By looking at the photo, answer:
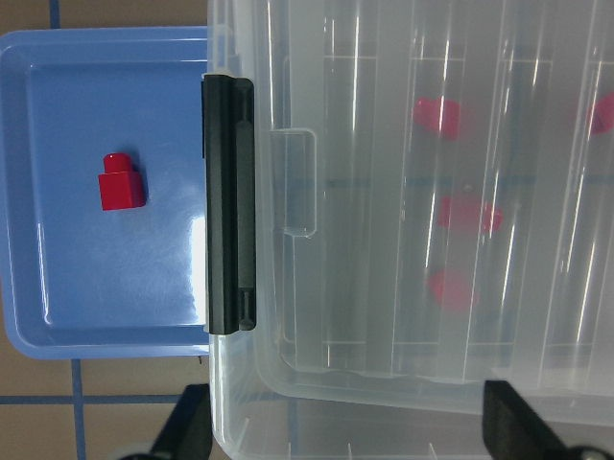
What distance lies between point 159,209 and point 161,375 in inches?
7.10

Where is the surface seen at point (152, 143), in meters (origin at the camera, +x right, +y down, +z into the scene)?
(-0.164, -0.089, 0.456)

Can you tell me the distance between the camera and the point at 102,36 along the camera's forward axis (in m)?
0.42

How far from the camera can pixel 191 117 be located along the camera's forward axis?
17.88 inches

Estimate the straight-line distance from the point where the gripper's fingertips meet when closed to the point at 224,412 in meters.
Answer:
0.15

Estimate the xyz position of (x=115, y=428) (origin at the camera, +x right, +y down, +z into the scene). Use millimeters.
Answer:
(-216, 221, 489)

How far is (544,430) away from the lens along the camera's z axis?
4.44 inches

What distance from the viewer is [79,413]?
487 millimetres

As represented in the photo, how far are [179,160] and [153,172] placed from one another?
0.03 m

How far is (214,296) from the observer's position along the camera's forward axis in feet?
0.89

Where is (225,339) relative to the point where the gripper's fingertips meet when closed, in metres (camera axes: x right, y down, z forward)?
(-0.066, 0.011, 0.120)

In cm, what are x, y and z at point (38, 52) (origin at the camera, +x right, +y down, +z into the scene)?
(-26.7, -17.4, 43.2)

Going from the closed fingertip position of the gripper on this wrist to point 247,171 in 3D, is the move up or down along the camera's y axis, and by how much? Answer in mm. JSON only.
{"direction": "up", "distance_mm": 94}

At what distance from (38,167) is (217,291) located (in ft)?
1.02

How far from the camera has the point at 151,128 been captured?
0.46 m

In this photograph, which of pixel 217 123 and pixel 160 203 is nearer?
pixel 217 123

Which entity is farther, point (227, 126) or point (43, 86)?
point (43, 86)

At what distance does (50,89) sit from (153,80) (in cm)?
10.6

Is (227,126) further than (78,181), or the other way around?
(78,181)

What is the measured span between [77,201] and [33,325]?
137 mm

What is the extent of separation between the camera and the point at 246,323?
0.28m

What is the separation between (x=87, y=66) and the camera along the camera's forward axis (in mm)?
449

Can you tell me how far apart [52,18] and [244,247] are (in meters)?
0.36

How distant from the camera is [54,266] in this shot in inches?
18.39
